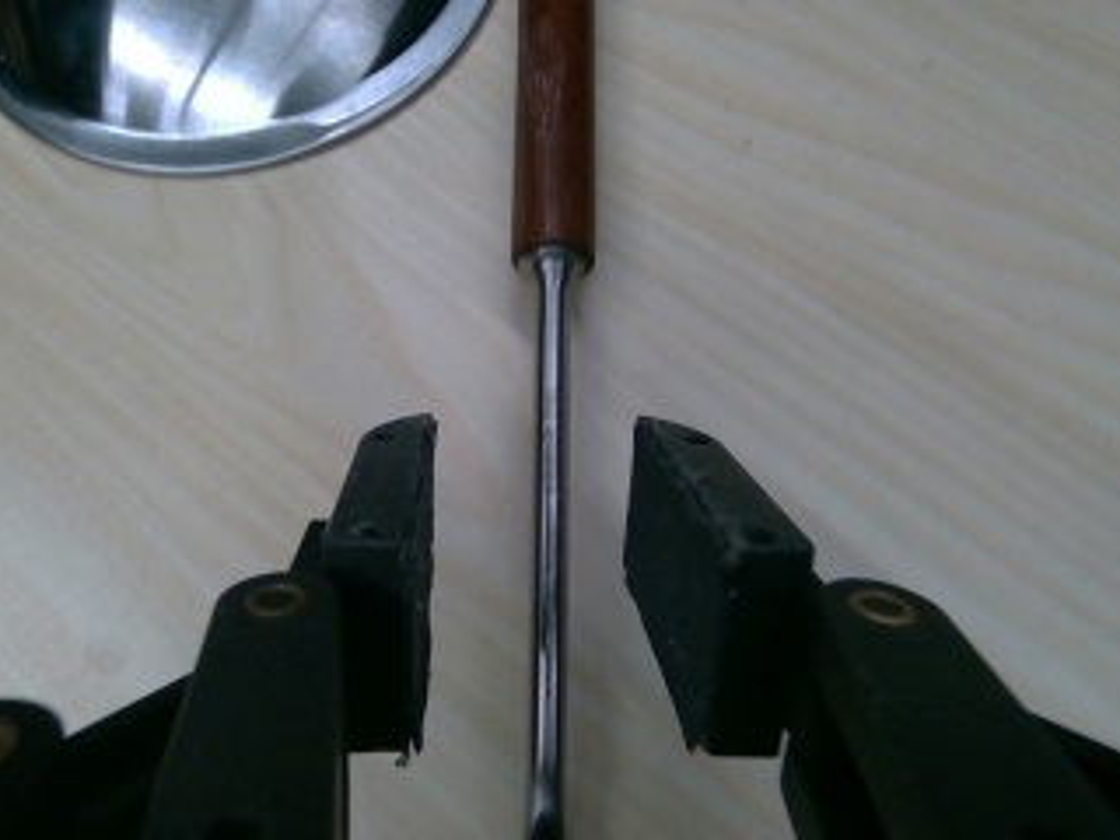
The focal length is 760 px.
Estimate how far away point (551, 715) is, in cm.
13.1
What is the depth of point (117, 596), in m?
0.152
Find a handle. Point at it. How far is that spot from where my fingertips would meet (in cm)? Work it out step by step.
Where the fingertips would meet: at (517, 464), depth ≈ 11.2 cm
Handle: at (547, 215), depth ≈ 15.4 cm
Ahead = object depth − fingertip depth = 15.4 − 11.2 = 4.2 cm
Right of the fingertips ≈ 0.9 cm
Down from the fingertips ≈ -4.8 cm
Total distance = √(ahead² + right² + down²) = √(4.2² + 0.9² + (-4.8)²) = 6.4 cm
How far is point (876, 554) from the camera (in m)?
0.146
